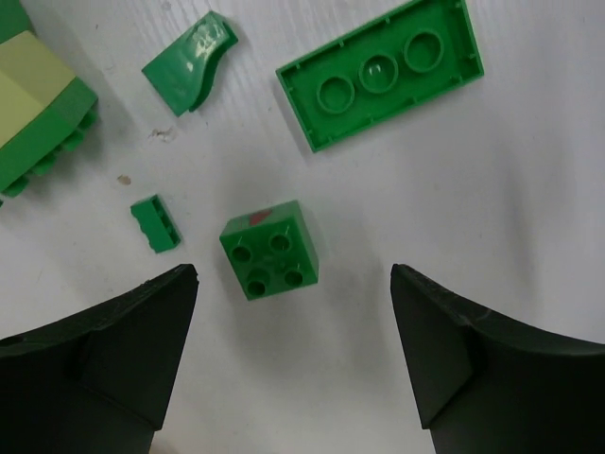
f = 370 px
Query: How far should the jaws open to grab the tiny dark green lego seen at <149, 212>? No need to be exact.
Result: 13 mm.
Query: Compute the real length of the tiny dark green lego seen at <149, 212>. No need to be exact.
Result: 24 mm.
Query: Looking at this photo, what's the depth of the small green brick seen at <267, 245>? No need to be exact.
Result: 143 mm.
